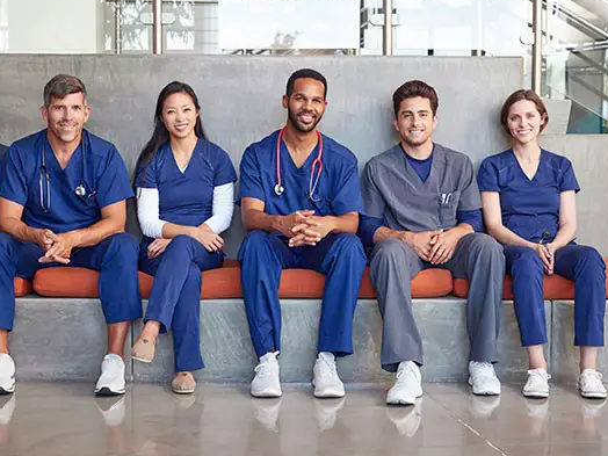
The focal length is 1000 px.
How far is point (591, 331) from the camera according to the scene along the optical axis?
11.5 ft

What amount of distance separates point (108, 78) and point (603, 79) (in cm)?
263

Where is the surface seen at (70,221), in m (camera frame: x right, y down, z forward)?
(-0.89, -0.03, 3.79)

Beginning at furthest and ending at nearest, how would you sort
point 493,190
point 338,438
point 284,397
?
point 493,190 → point 284,397 → point 338,438

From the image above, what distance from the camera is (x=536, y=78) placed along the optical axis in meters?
4.76

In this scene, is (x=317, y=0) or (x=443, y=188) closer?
(x=443, y=188)

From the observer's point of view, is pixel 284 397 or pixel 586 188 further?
pixel 586 188

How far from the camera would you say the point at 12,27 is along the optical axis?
4.55m

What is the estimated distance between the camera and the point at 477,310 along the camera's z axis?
3.59m

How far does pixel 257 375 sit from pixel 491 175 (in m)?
1.31

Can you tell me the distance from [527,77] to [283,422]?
2477 millimetres

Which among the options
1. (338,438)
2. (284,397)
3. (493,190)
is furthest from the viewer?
(493,190)

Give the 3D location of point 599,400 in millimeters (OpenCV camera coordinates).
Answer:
(991, 581, 3397)

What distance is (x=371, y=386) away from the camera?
3.60 meters

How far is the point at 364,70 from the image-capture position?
173 inches

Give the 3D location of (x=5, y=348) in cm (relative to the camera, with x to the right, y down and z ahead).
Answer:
(-106, 43, 351)

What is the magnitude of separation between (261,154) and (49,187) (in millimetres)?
823

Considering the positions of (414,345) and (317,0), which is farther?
(317,0)

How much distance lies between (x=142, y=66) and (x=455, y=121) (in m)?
1.40

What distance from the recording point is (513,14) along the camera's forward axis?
186 inches

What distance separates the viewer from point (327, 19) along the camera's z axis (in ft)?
15.2

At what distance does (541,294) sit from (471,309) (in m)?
0.25

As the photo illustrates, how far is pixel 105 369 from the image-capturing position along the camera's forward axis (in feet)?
11.3
